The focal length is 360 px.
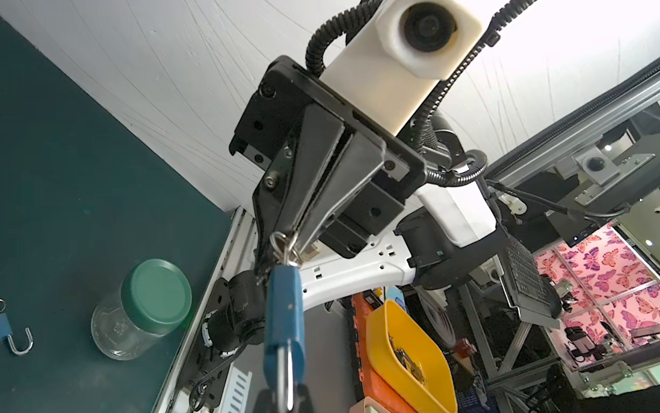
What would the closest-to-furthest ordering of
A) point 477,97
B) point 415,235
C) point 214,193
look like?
1. point 415,235
2. point 477,97
3. point 214,193

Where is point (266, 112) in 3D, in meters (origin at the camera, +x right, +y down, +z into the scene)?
(-0.034, -0.046, 0.189)

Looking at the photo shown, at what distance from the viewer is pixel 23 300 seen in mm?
373

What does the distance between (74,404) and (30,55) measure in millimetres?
542

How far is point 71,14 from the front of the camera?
603 millimetres

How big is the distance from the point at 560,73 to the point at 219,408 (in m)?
0.736

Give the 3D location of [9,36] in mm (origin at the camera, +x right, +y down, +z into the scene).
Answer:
(-544, -271, 541)

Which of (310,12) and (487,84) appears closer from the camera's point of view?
(310,12)

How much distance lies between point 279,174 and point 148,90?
61.6 cm

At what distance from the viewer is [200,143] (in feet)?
2.393

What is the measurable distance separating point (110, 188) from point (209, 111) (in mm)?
241

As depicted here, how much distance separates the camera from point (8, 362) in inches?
13.20

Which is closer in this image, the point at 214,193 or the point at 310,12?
the point at 310,12

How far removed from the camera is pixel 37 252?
0.411 m

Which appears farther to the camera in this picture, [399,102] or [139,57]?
[139,57]

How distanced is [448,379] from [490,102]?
0.579 meters

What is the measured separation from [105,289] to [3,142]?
242 mm

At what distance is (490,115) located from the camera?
27.67 inches

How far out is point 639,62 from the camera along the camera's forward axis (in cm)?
65.7

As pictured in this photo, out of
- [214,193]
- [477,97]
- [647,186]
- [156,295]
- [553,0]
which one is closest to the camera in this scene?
[156,295]

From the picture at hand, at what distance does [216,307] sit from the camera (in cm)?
58.8

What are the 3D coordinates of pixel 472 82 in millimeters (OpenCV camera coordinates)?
(240, -201, 673)

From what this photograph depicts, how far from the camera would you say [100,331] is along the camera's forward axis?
0.411m
